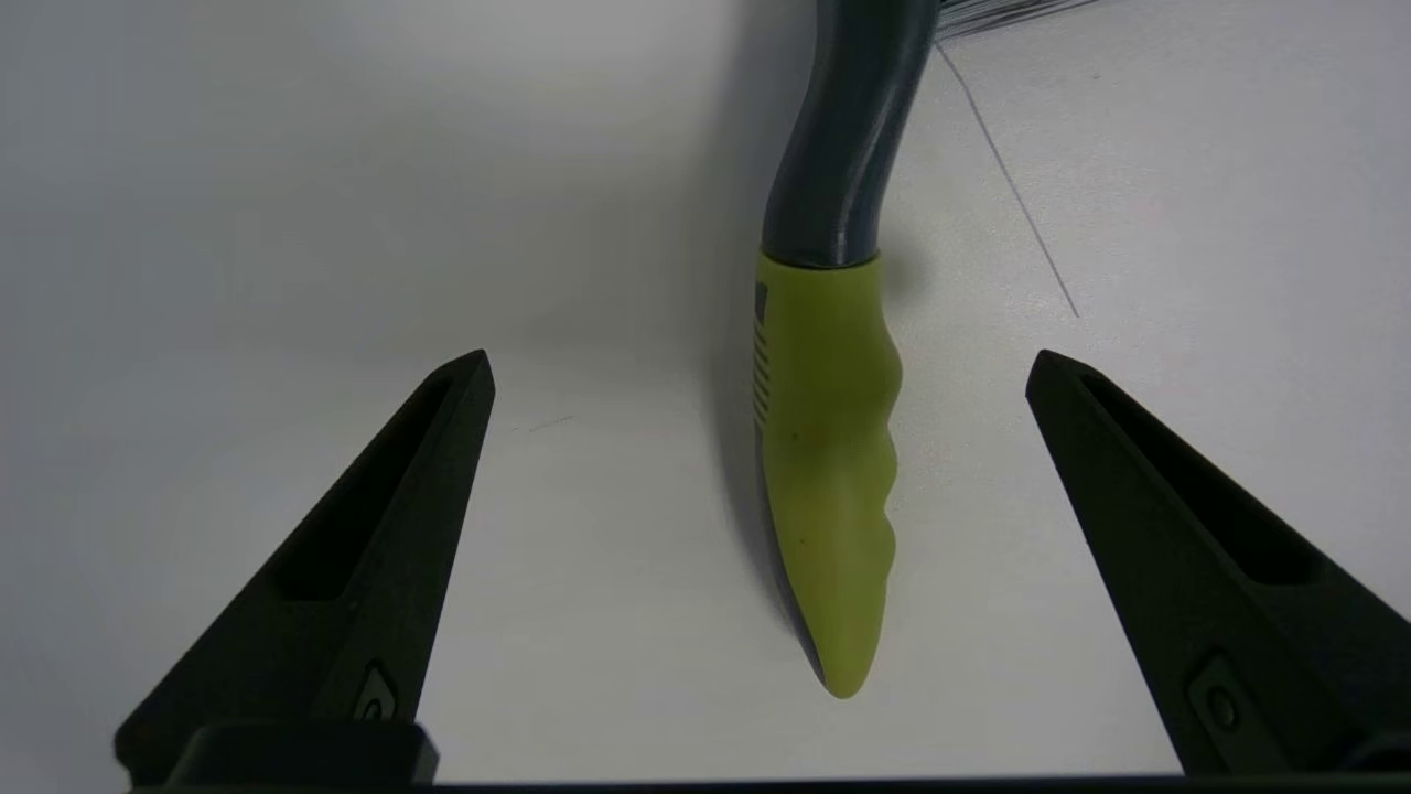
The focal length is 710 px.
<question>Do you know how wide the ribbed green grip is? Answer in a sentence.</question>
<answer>To fit around the ribbed green grip, the fingers should spread 2.7 centimetres.</answer>
